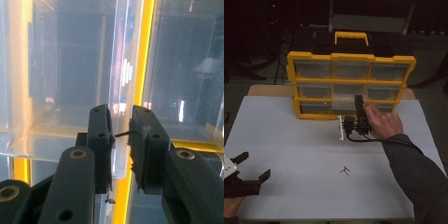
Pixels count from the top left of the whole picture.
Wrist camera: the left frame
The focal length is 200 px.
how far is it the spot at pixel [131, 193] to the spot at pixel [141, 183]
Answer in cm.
11.9 centimeters
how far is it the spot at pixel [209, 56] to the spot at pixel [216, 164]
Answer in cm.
11.4 centimeters
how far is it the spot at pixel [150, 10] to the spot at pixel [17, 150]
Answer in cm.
15.3 centimeters
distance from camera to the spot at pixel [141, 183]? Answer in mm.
83 millimeters
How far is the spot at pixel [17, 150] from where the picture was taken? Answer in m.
0.168 meters
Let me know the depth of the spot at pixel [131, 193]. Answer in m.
0.192 meters
